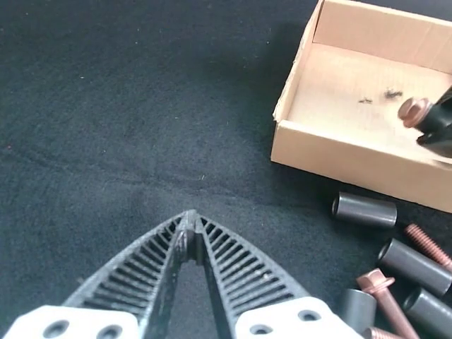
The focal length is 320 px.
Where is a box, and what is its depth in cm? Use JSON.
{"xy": [332, 147], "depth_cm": 19.3}
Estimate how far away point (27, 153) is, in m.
0.21
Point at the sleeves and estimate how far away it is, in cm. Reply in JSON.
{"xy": [363, 210], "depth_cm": 19.0}
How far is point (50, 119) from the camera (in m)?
0.23
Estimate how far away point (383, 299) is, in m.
0.17
